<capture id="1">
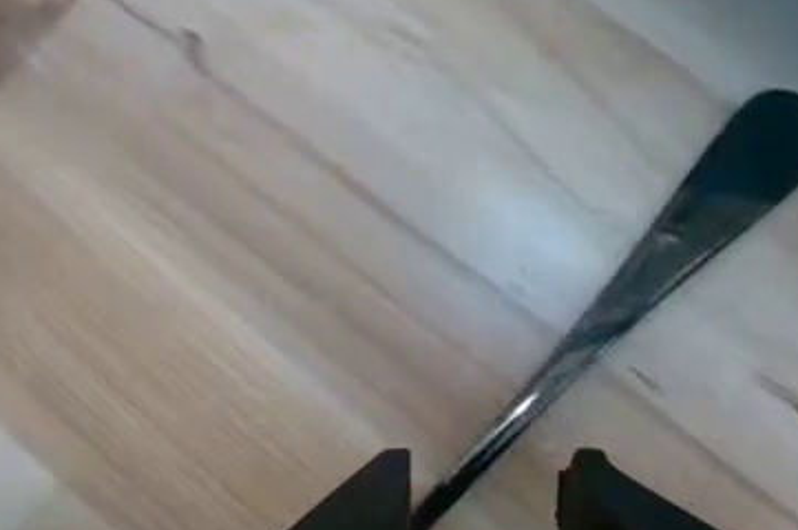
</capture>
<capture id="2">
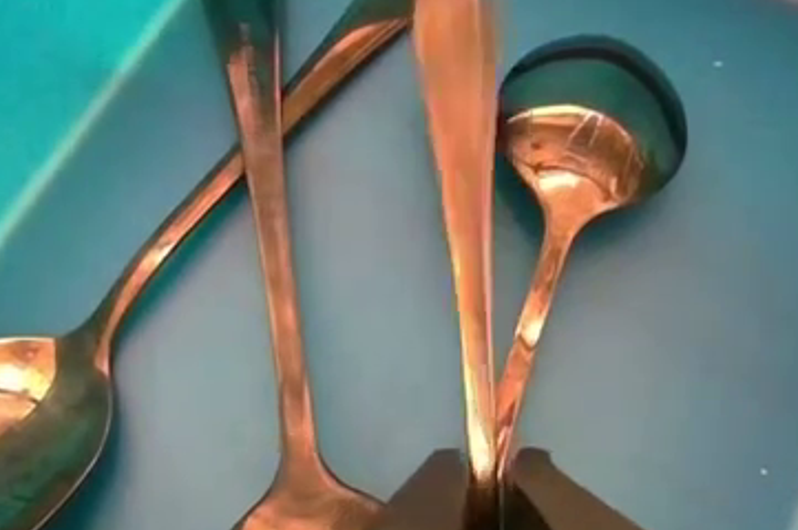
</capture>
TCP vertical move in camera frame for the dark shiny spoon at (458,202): up
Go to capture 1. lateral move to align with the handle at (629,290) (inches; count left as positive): -1.1
